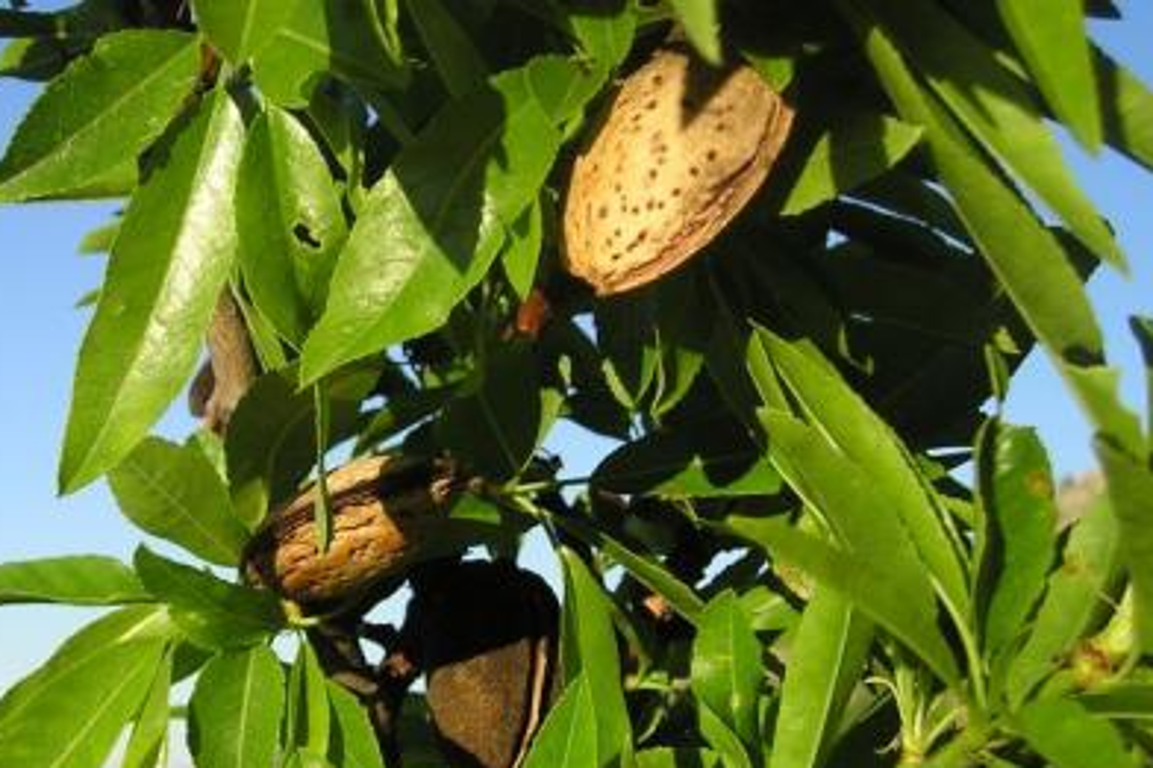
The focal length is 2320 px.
Length of the green leaf at (157, 295)?
Answer:
About 0.06 meters
What length does the unripe almond fruit at (669, 169) have?
Answer:
About 0.03 meters
Jaw opening for the unripe almond fruit at (669, 169)?
Answer:
About 0.02 meters
Is the green leaf at (157, 295)'s width bigger than 0.03 meters?
Answer:
Nope
